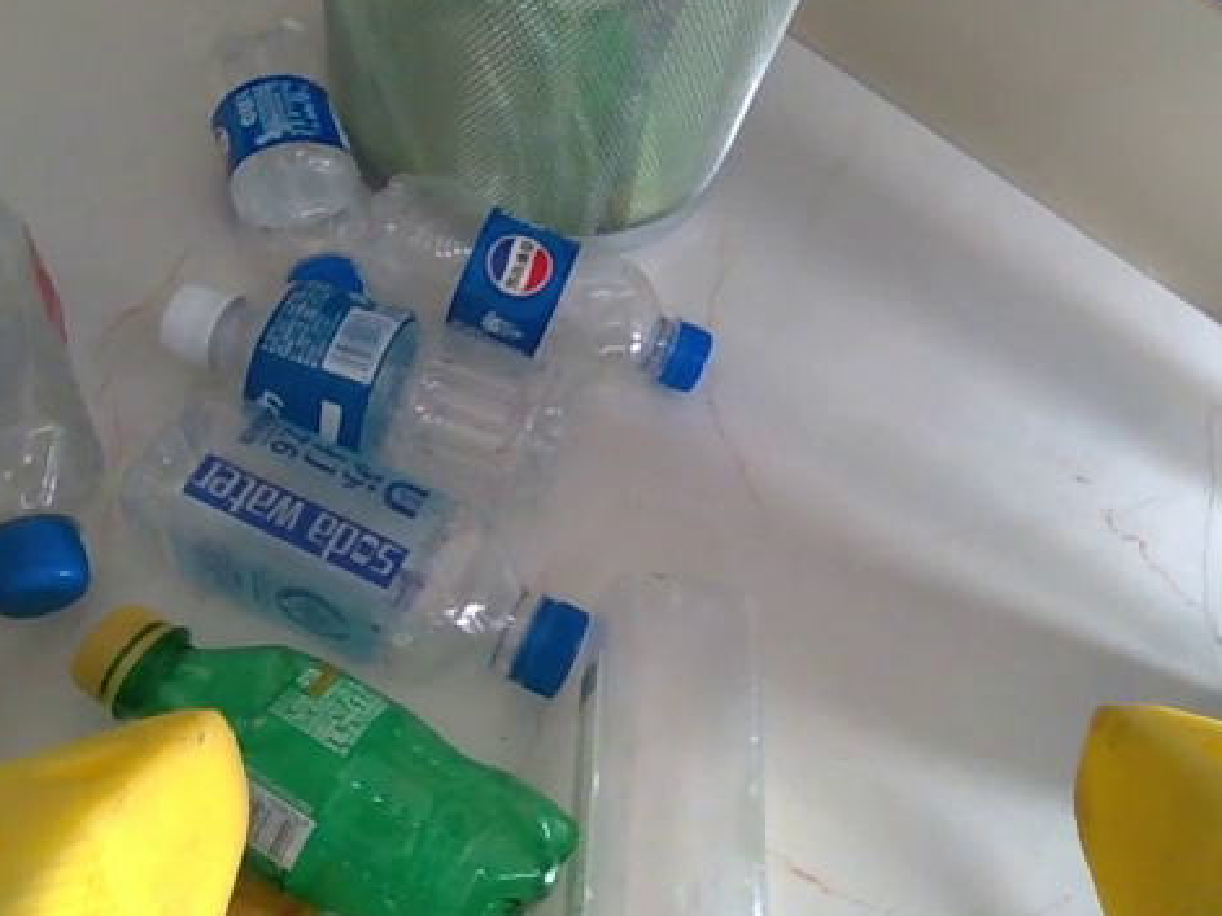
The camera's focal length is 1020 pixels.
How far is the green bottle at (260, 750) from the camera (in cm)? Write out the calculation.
Real span ≈ 15.6 cm
Edge pixels: (81, 648), (529, 904)
Span in the image = √((529 − 81)² + (904 − 648)²) = 516 px
Distance = focal length × real span ÷ span in the image = 1020 × 15.6 ÷ 516 = 30.8 cm
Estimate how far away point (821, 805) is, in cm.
37.4
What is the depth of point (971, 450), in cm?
49.6
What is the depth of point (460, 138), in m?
0.44
